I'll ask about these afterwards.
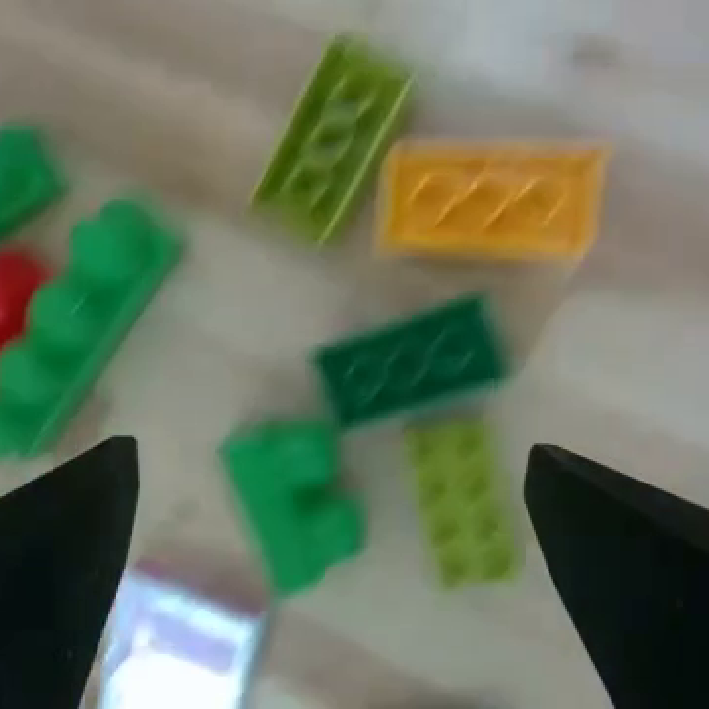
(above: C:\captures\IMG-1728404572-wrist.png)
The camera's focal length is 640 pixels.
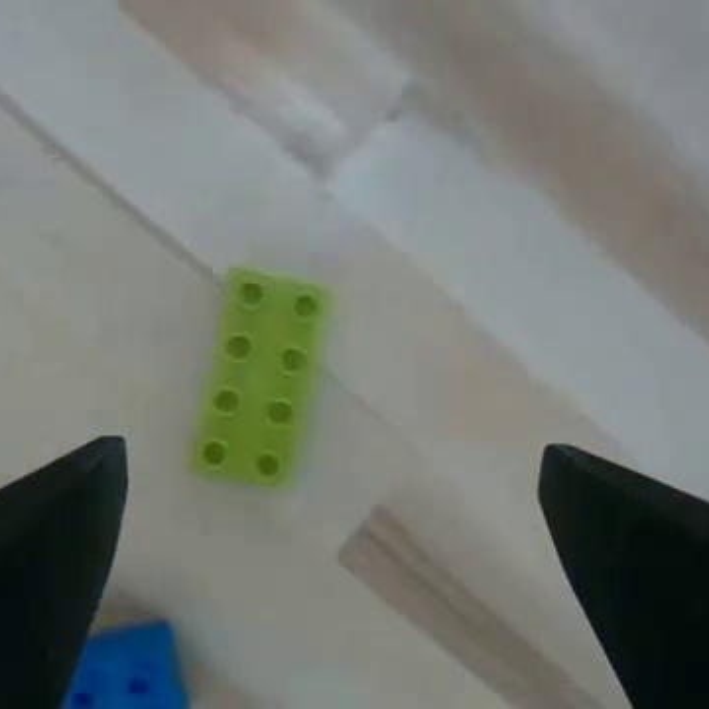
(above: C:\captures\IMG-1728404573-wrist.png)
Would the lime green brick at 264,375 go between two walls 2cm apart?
No.
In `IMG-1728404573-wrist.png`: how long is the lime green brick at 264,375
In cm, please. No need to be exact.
Looks like 7cm.
